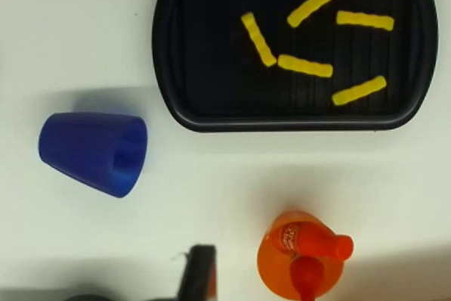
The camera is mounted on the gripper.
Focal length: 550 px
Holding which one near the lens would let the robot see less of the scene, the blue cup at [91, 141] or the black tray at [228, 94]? the black tray
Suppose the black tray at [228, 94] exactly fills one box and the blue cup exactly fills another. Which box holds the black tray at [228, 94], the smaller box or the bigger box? the bigger box
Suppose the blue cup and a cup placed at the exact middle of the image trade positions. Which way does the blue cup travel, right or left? right
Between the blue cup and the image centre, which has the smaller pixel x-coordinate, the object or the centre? the object
